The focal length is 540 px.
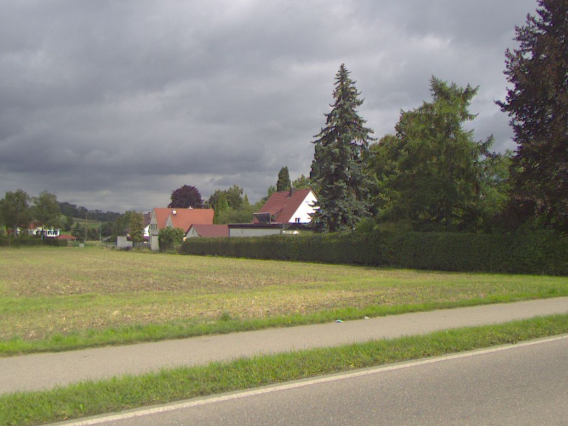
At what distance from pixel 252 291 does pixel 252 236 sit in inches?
1919

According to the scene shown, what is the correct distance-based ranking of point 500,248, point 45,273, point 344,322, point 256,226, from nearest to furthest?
point 45,273 → point 344,322 → point 500,248 → point 256,226

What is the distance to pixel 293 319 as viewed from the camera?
1226 centimetres

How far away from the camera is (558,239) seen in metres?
33.7

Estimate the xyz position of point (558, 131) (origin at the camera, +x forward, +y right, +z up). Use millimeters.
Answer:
(35799, 16890, 4878)

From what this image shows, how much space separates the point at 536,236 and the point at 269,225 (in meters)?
40.4

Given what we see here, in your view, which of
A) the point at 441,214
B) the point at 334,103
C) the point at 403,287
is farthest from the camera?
the point at 334,103

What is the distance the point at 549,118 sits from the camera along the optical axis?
1374 inches

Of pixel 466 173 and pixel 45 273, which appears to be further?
pixel 466 173

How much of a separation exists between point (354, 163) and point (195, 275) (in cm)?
3919

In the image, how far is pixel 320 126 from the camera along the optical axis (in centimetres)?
6707

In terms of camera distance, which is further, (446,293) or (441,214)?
(441,214)

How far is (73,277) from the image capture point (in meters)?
1.88

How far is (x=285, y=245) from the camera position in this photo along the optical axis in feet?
199

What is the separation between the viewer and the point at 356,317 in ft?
41.4

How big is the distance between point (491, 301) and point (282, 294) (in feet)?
21.0

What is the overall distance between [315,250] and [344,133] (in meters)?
15.8

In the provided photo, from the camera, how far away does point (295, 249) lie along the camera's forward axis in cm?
5885

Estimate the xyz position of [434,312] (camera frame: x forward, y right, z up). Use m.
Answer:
(13.68, 3.63, -2.33)

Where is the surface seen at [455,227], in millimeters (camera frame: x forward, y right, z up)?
(47222, 14216, -1209)

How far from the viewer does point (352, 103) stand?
6786 centimetres

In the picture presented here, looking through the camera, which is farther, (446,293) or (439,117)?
(439,117)

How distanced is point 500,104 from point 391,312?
29997mm
